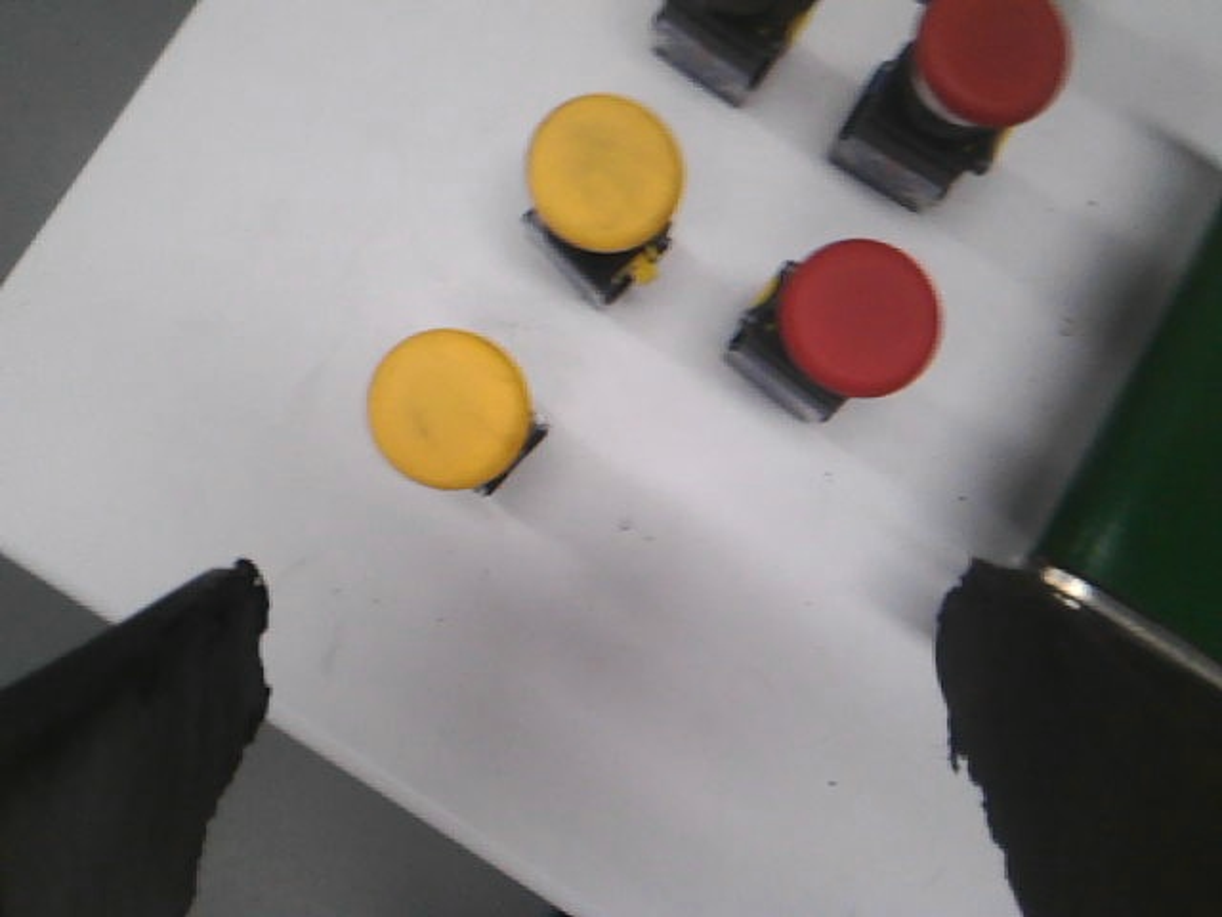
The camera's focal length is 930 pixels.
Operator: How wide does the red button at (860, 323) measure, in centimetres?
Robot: I'd estimate 3.7 centimetres.
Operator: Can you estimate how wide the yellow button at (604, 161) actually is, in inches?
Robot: Approximately 1.4 inches.
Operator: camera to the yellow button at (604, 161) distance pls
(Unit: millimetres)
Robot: Its depth is about 221 millimetres.
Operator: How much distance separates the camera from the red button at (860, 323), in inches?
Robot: Around 8.7 inches.
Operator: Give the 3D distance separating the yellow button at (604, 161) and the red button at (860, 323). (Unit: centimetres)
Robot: 7.1 centimetres or so.
